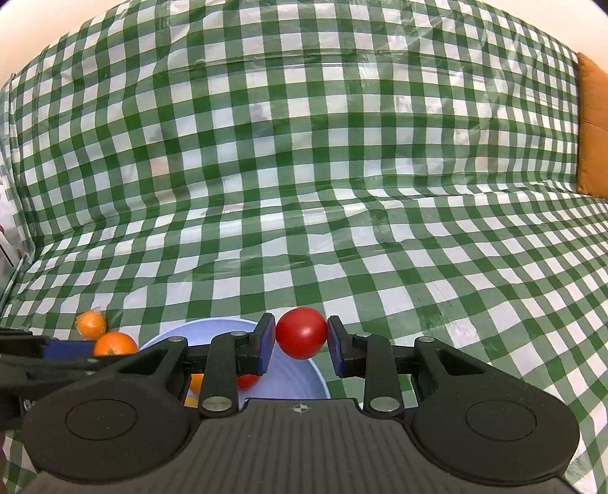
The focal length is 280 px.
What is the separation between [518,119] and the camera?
0.432 m

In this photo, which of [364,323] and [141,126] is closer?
[364,323]

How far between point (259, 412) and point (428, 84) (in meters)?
0.539

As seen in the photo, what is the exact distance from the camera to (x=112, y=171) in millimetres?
410

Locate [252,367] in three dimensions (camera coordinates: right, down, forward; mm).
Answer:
(-17, 40, 93)

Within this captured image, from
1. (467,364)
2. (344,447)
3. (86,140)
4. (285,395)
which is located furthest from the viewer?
(86,140)

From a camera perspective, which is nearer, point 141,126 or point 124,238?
point 141,126

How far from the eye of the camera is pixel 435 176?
18.89 inches

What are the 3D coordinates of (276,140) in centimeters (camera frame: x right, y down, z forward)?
(-4.0, -18.5, 43.4)

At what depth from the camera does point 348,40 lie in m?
0.367

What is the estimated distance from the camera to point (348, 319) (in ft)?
0.939

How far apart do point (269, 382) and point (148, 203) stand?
0.380 m

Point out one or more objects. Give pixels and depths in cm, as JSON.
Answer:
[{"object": "tomato", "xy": [301, 337], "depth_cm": 13.3}]

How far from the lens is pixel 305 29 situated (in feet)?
1.161

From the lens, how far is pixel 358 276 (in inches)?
12.71

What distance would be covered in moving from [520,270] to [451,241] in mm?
119

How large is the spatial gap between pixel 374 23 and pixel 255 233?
1.349 feet

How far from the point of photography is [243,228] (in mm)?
404
